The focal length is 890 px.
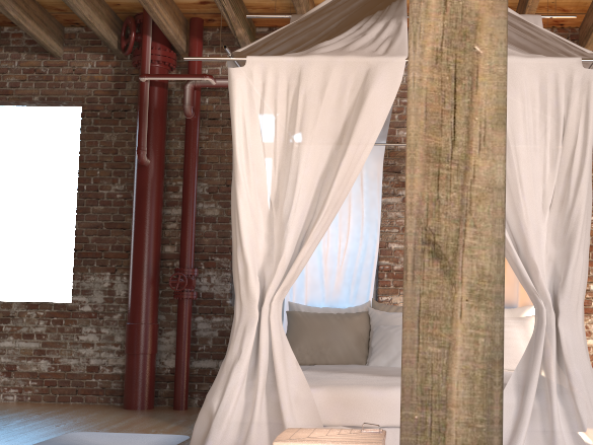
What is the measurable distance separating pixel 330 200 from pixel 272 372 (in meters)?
0.88

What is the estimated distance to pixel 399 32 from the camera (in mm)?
4549

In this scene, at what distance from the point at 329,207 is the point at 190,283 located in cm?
352

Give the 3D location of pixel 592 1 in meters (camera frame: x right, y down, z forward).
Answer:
(2.38, -1.79, 7.08)

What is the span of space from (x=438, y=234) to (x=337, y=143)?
6.22 feet

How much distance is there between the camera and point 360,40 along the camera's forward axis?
4543mm

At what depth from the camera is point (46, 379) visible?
8033 mm

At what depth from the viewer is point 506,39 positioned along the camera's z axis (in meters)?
2.55

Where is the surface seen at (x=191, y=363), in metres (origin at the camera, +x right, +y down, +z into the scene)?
(-0.90, 1.23, 7.86)

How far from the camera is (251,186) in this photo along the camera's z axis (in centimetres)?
434

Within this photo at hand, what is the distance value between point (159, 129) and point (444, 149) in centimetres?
557

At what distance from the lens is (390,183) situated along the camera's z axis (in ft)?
25.5

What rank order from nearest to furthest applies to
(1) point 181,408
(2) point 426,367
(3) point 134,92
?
(2) point 426,367 < (1) point 181,408 < (3) point 134,92

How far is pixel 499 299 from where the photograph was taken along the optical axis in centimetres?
248

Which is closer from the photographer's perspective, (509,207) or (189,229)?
(509,207)

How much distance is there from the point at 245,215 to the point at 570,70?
1692 millimetres

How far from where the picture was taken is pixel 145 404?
24.9 feet

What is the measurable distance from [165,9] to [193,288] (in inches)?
91.1

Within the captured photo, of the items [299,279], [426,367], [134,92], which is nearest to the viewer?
[426,367]

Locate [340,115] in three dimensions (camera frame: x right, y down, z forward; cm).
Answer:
(21, -52, 435)

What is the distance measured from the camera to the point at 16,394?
26.4ft

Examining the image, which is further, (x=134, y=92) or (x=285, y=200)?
(x=134, y=92)
